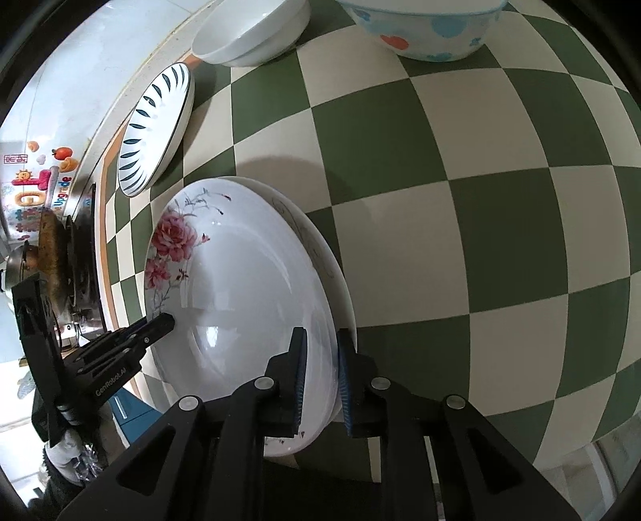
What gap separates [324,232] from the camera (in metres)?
0.16

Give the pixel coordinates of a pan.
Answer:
(52, 249)

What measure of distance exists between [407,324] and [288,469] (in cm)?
20.1

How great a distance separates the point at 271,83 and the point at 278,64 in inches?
0.91

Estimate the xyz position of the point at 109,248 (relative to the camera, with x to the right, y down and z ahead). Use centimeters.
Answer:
(-37.9, -4.0, 33.0)

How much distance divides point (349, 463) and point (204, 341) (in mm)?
174

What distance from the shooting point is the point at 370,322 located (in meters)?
0.15

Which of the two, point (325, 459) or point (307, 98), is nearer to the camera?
point (307, 98)

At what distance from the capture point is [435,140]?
124 mm

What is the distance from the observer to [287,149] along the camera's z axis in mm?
164

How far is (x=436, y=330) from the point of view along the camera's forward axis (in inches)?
5.37

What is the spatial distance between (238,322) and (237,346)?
0.02 m

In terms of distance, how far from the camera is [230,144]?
18.6 centimetres

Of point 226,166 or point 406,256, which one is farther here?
point 226,166

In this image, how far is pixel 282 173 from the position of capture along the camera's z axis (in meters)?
0.17

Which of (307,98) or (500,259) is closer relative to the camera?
(500,259)

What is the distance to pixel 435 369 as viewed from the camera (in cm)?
13.7

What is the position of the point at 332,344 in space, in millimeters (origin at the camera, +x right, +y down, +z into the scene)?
(6, 34, 112)
